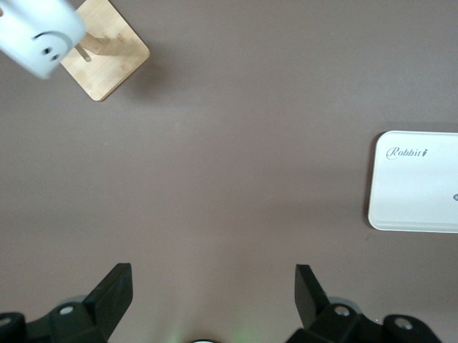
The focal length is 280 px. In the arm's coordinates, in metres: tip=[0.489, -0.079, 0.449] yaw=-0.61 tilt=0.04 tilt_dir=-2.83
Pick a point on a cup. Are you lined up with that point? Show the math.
Cup: pixel (36, 32)
Spot straight below the gripper: (231, 178)
Gap right in the image ≈ -0.204 m
Gap up in the image ≈ 0.204 m
Image right, in the arm's axes = (cos(yaw), sin(yaw)) = (cos(-0.61), sin(-0.61)) = (0.820, -0.573)
Image up, in the arm's axes = (-sin(yaw), cos(yaw)) = (0.573, 0.820)
Move = gap right × image right + gap up × image up = -0.204 × (0.820, -0.573) + 0.204 × (0.573, 0.820) = (-0.050, 0.284) m
New position = tip + move = (0.489, -0.079) + (-0.050, 0.284) = (0.439, 0.205) m
Length of the move = √((-0.050)² + 0.284²) = 0.288 m
Lined up (within 0.02 m)? 0.288 ≥ 0.02, so no
